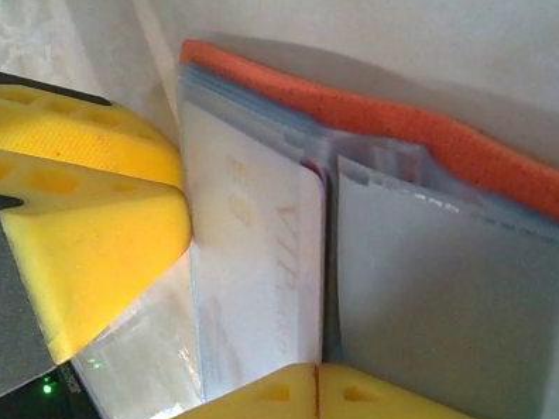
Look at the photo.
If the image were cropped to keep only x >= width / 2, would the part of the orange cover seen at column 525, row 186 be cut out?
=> no
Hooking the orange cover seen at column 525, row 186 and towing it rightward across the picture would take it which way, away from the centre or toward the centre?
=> away from the centre
